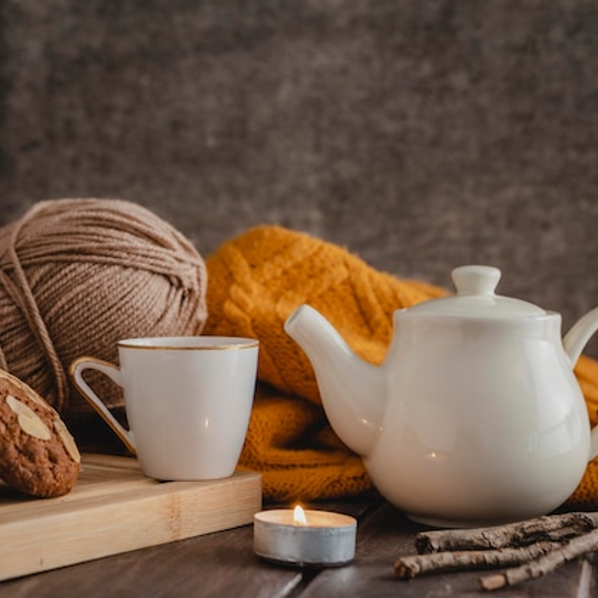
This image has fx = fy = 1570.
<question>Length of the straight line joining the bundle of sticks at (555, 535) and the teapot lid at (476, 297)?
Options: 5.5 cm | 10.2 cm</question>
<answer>10.2 cm</answer>
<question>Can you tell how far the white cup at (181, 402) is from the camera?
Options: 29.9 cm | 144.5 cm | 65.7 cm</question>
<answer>65.7 cm</answer>
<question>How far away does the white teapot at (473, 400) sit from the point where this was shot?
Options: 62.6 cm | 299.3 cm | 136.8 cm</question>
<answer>62.6 cm</answer>
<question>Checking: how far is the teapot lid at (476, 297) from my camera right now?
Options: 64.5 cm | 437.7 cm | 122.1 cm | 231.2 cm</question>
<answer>64.5 cm</answer>
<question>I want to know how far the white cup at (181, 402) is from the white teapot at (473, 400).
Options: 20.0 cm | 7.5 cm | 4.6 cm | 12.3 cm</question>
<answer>12.3 cm</answer>
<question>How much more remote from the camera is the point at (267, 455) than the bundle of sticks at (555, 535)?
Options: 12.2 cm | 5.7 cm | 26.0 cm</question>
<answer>12.2 cm</answer>
